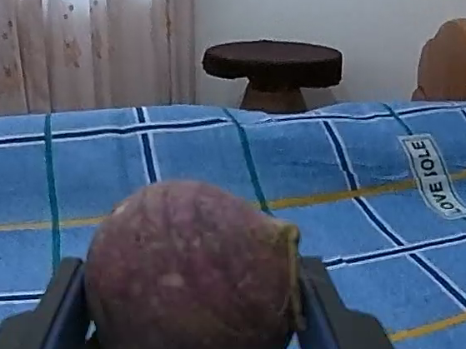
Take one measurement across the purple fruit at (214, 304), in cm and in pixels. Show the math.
True span ≈ 4.5 cm
Opposite edges: (92, 243), (288, 341)
Span in pixels = √((288 - 92)² + (341 - 243)²) = 219 px
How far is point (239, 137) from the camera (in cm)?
40.6
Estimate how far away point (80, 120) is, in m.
0.415
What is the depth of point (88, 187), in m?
0.379
